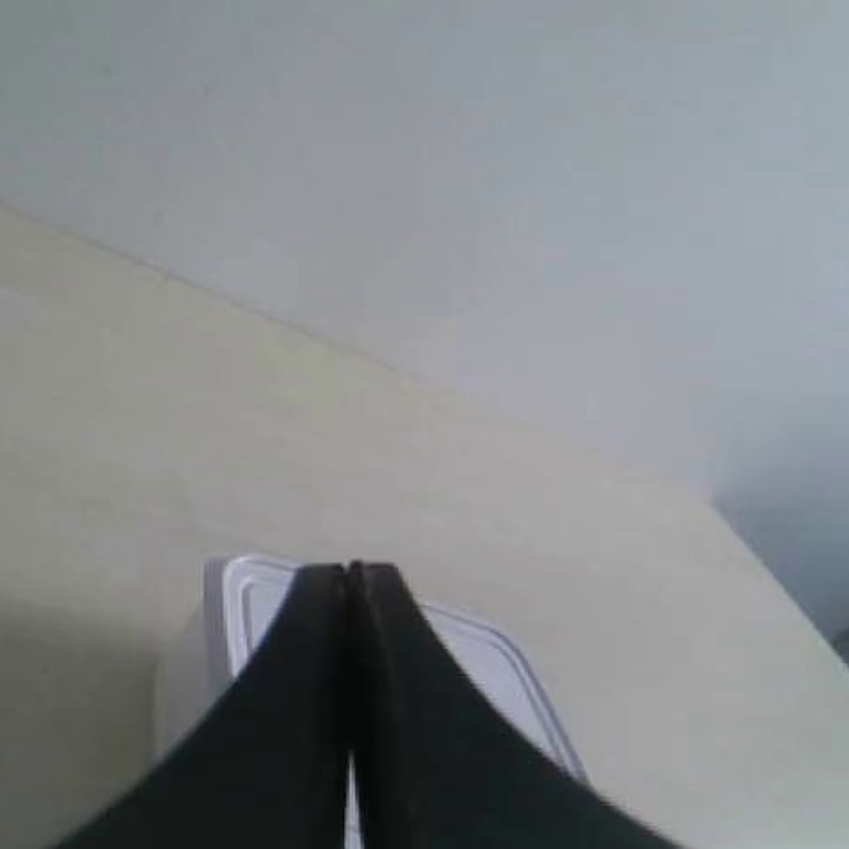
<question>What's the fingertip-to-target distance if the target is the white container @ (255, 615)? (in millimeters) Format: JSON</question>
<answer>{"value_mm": 242}</answer>
